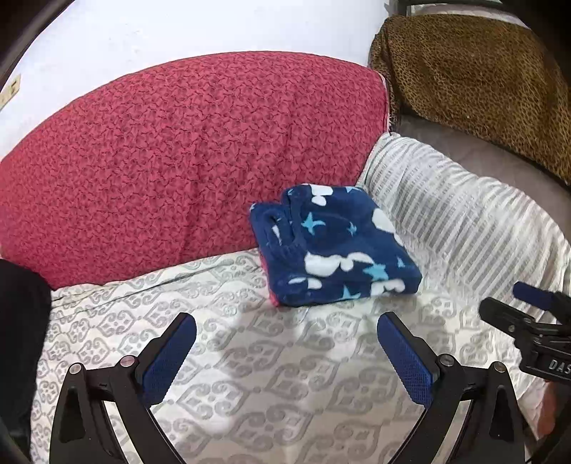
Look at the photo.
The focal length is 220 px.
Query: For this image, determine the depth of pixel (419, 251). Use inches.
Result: 17.4
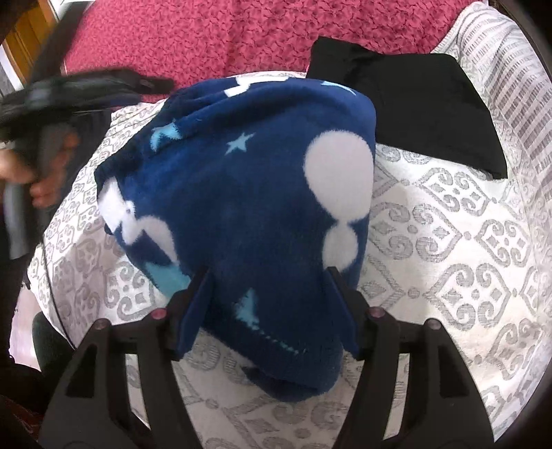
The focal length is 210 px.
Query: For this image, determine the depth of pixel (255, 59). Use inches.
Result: 14.1
